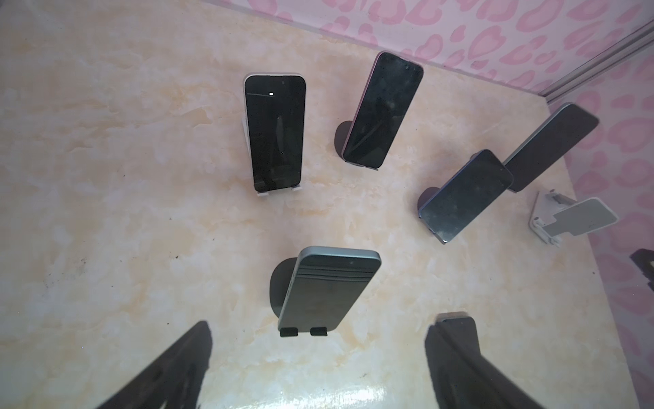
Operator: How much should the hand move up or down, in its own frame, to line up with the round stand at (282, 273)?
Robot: Down: 0.138 metres.
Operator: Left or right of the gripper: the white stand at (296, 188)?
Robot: Left.
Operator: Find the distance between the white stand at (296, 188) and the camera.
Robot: Approx. 0.362 metres.
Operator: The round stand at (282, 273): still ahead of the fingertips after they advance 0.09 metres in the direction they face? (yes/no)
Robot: Yes.
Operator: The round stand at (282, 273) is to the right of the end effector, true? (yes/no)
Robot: No.
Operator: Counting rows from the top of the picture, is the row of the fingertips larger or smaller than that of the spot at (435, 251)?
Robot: Larger.
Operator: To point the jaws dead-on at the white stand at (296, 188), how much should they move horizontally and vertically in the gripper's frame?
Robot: Left: 0.030 metres, then down: 0.053 metres.
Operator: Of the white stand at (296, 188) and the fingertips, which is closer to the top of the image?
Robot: The white stand at (296, 188).
